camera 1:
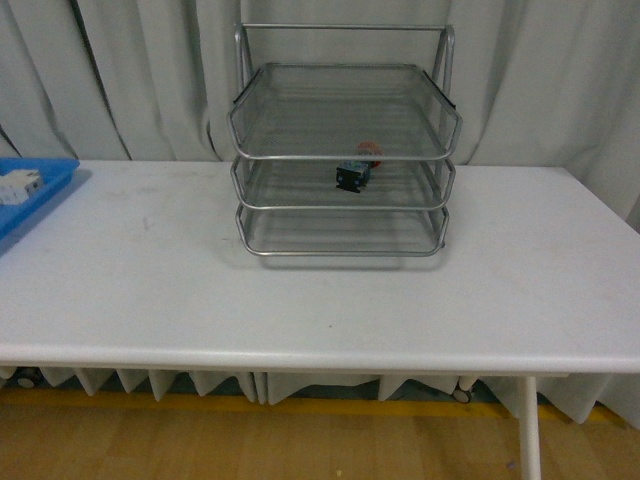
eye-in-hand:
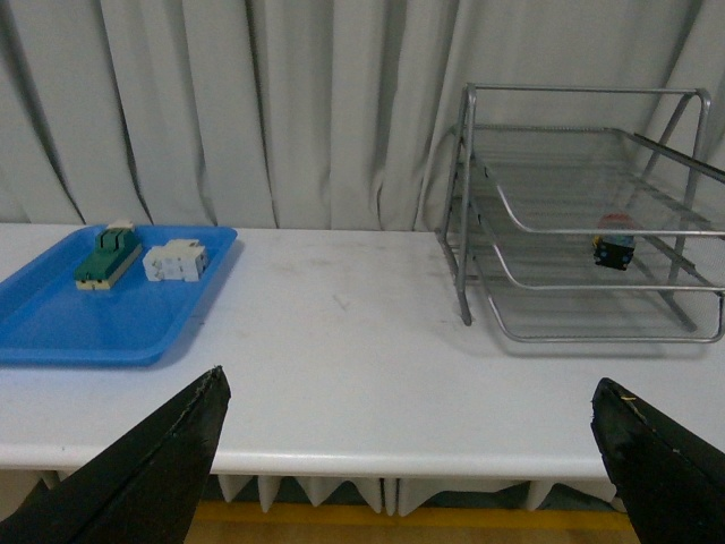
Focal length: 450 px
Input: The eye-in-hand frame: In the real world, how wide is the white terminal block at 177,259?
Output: I'd say 0.083 meters.
